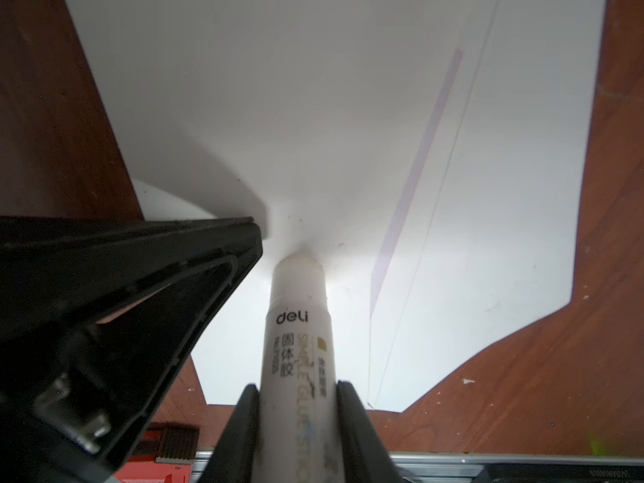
point 393,368 camera depth: 17.4 centimeters
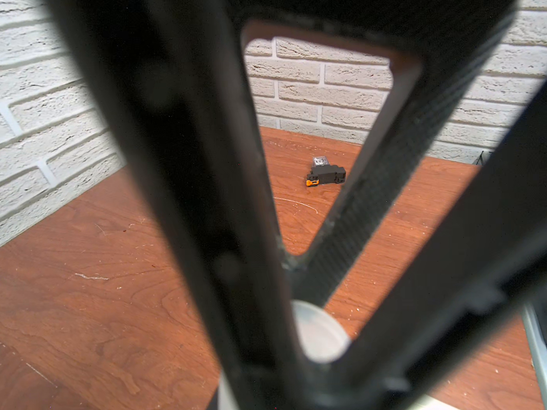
point 208,372 camera depth: 27.3 centimeters
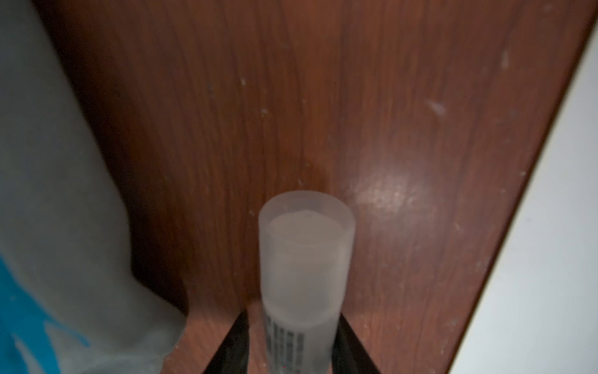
point 93,362 camera depth: 7.3 centimeters
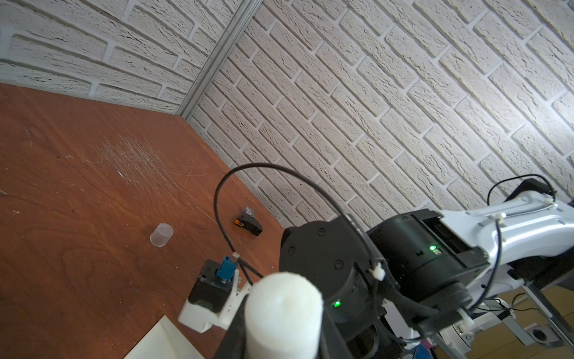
point 236,21 camera depth: 62.5 centimeters
